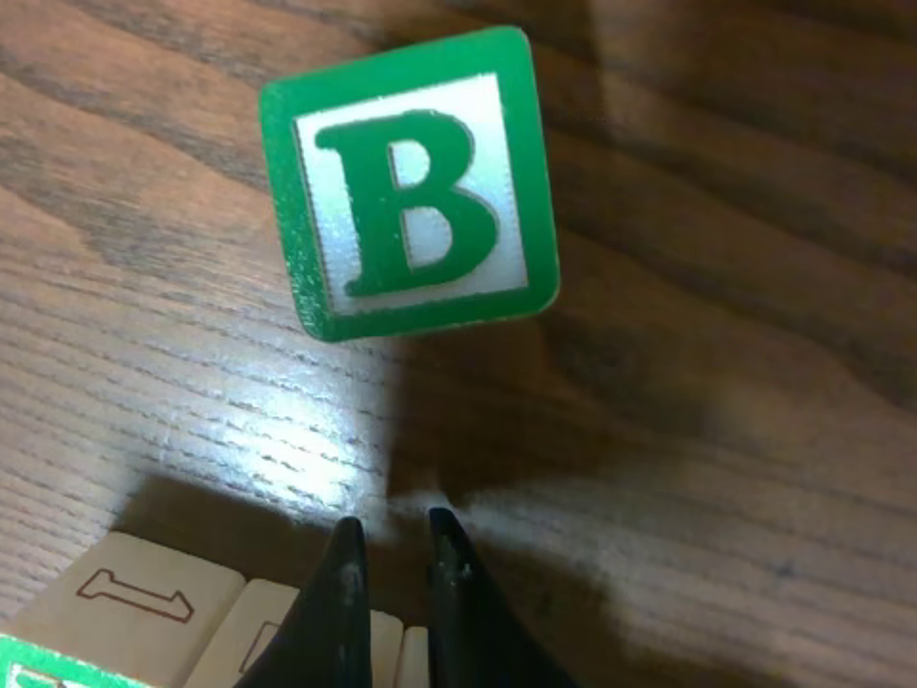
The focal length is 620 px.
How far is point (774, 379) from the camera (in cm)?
9.4
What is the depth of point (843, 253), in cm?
8.9
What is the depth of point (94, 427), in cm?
11.5
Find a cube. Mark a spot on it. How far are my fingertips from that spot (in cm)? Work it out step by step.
Where the fingertips would meet: pixel (376, 568), depth ≈ 9.5 cm
Cube: pixel (404, 130), depth ≈ 6.7 cm
Forward = object depth - fingertip depth = 6.7 - 9.5 = -2.8 cm
Right of the fingertips ≈ 0.3 cm
Down from the fingertips ≈ -5.7 cm
Distance = sqrt(forward^2 + right^2 + down^2) = sqrt((-2.8)^2 + 0.3^2 + (-5.7)^2) = 6.4 cm
